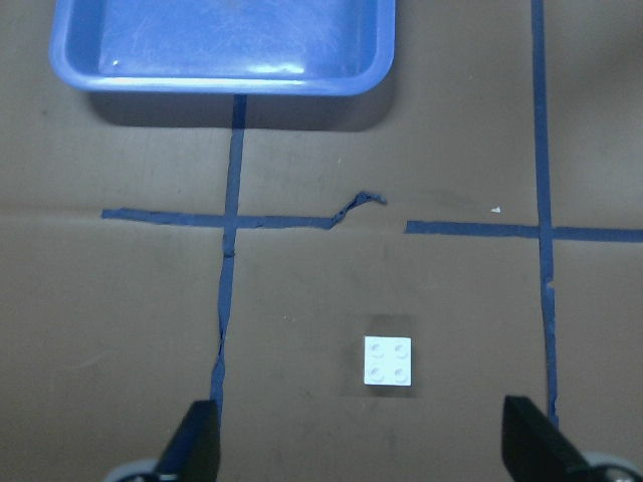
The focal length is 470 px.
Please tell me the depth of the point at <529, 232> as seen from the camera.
13.8in
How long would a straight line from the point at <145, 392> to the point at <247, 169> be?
7.2in
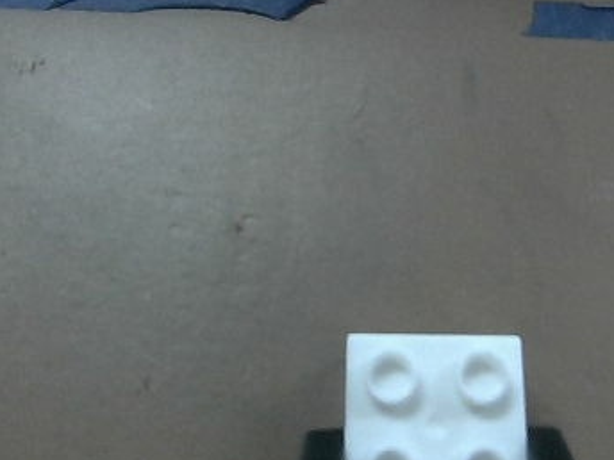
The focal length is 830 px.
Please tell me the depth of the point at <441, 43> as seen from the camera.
7.7in
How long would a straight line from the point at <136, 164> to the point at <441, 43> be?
3.0in
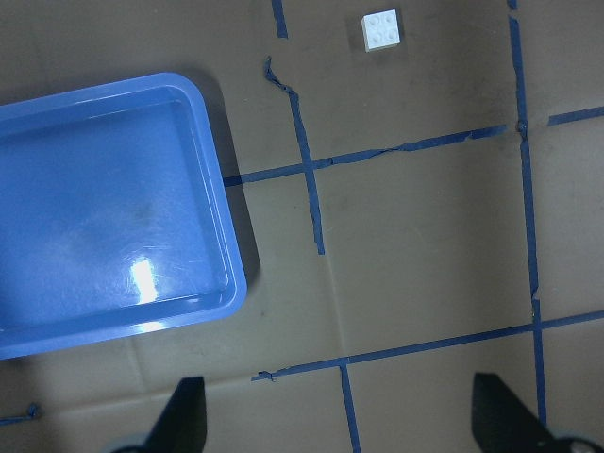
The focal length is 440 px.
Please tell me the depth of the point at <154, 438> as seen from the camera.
4.4in
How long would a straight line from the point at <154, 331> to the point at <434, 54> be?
17.4in
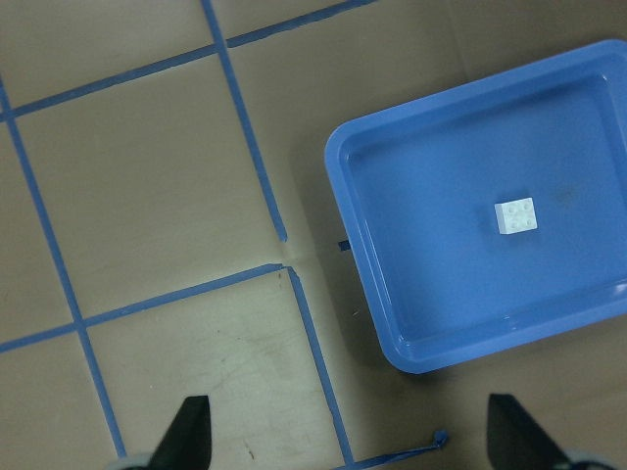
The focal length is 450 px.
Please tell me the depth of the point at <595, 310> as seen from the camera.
18.1in
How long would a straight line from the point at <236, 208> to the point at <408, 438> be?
12.4in
